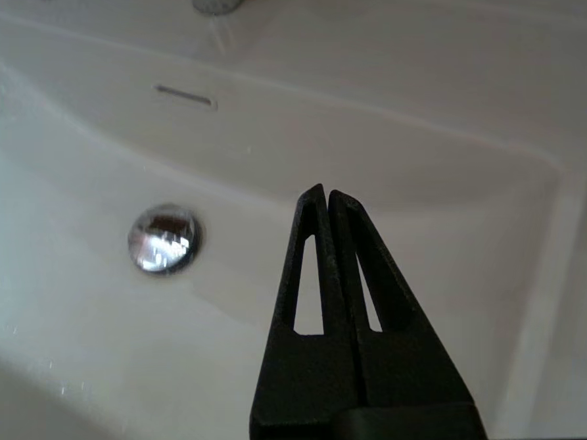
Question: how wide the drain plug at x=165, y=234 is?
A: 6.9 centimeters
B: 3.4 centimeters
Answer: A

